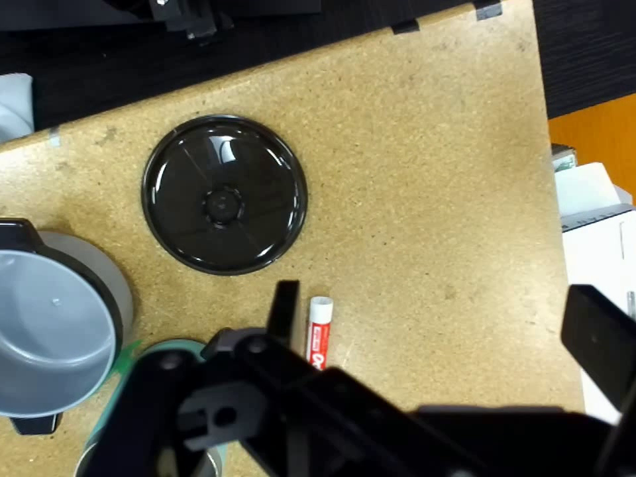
estimated depth of point 106,191 = 372 mm
nearest pick (point 134,91, point 510,295) = Point 510,295
point-to-point distance point 330,154–point 336,383 = 294 mm
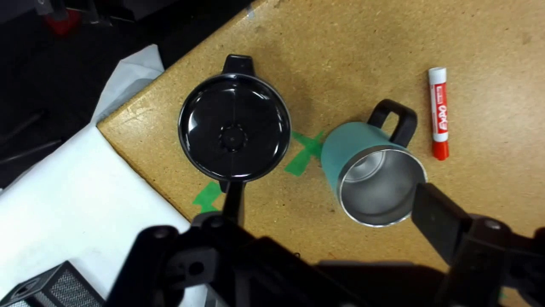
estimated depth of point 457,220 = 125 mm
nearest pick (point 351,111, point 349,238) = Point 351,111
point-to-point distance point 39,129–point 515,146 = 1428 mm
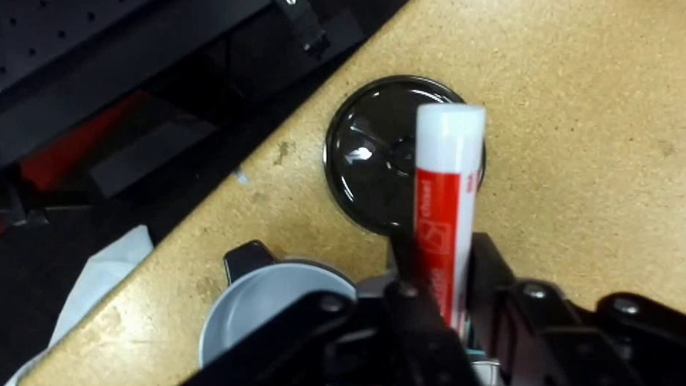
estimated depth of point 398,171 = 409 mm
nearest pick (point 91,255, point 397,244) = Point 397,244
point-to-point distance point 135,218–point 397,244 = 1136 mm
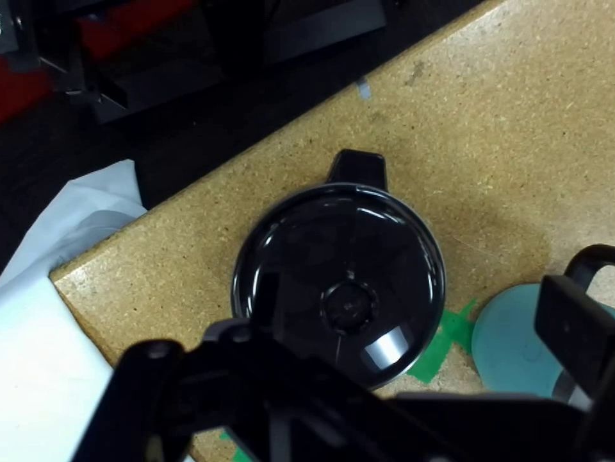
estimated depth of point 463,99 = 322 mm
nearest pick (point 111,435, point 59,420) = Point 111,435
point-to-point distance point 27,389–point 498,34 = 400 mm
